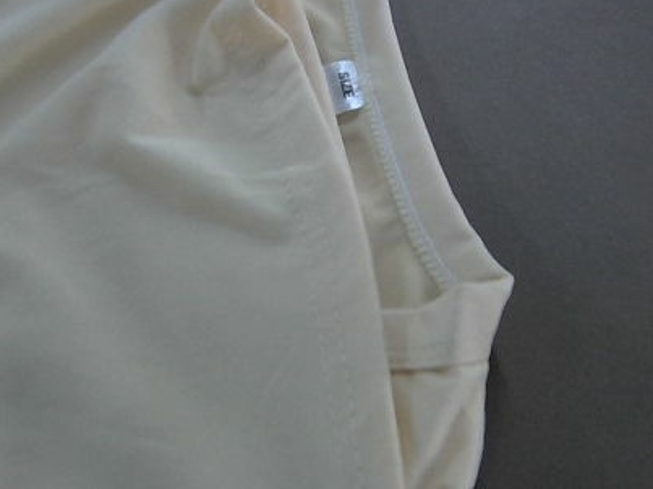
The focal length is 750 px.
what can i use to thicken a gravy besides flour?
a cornstarch slurry
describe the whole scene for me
a cream-coloured piece of fabric, which looks like a garment, lies on a plain dark grey surface. it fills most of the left and middle of the view, with soft folds and pale stitching along an inside edge. a small silvery tag is attached near the top.
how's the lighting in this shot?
soft and a bit dim
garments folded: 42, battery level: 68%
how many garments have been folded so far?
42 garments have been folded so far.
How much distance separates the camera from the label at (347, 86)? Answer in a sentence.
That's 24.7cm.
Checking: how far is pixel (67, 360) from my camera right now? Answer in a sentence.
It's roughly 22.2cm from the lens.
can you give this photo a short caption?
cream garment on a dark surface
